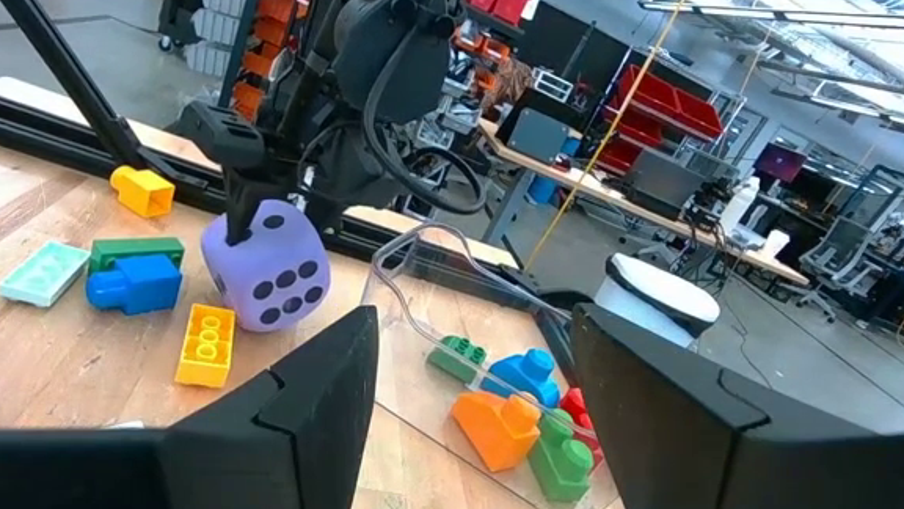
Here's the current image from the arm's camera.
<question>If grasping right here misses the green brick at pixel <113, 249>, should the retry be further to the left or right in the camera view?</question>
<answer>Left</answer>
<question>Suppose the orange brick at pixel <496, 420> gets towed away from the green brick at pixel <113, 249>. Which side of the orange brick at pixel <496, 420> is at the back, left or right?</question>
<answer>Left</answer>
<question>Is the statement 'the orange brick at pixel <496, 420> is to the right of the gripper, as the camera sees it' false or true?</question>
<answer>True</answer>
